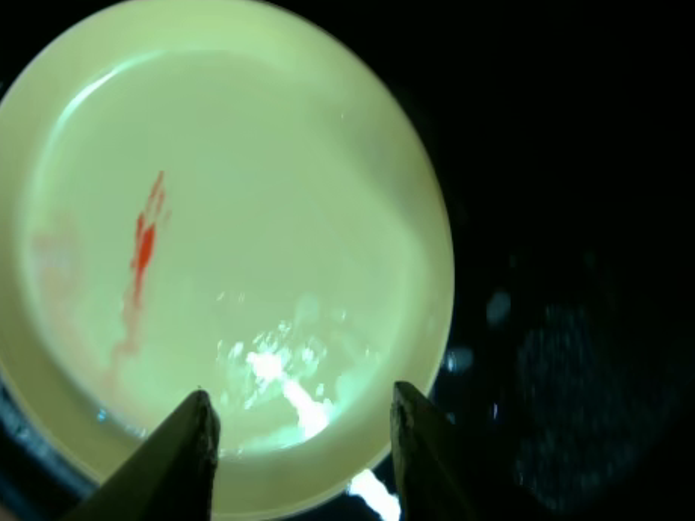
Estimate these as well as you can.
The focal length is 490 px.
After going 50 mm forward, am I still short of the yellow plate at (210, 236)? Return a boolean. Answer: true
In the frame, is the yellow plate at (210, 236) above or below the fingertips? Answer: above
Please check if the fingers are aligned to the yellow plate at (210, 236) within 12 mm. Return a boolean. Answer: false
